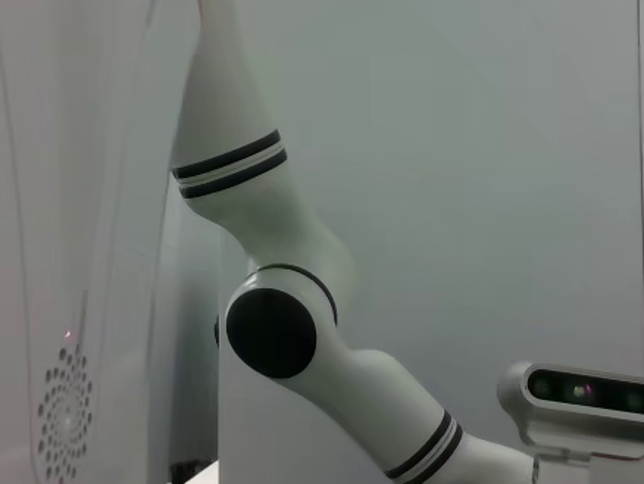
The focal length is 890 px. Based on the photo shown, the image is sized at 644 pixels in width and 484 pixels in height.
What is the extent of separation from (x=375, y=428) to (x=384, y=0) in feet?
1.438

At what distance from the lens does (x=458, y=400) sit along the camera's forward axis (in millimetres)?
817

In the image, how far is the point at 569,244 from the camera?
2.643 ft

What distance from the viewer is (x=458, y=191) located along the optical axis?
2.689 ft

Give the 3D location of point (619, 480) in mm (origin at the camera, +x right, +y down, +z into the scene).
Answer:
(268, 214, 796)

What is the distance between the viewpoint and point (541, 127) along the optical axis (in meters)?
0.811

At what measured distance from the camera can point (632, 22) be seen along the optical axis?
80.1cm

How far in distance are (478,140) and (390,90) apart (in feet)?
0.312

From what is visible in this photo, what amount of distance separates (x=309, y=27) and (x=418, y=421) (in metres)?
0.427

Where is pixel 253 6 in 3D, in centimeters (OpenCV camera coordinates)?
(-6.4, -22.3, 84.7)

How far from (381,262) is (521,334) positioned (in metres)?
0.145

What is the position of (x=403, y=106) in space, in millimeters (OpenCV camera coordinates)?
(76, -127, 827)

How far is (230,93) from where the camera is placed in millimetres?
498

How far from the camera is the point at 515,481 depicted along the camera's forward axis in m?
0.560

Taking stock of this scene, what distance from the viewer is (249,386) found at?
0.844m

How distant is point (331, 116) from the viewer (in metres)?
0.835

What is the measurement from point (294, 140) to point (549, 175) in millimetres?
239

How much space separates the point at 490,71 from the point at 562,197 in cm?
13.5
